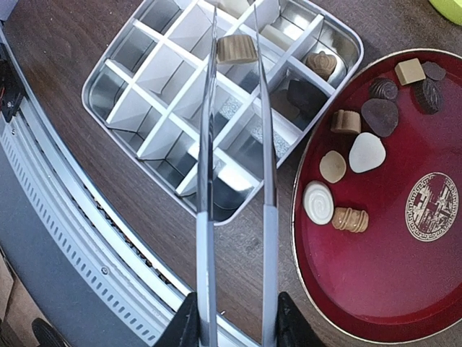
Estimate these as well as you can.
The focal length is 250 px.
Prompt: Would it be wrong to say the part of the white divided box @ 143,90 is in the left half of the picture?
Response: no

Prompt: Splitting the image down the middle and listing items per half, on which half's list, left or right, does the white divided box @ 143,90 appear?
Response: left

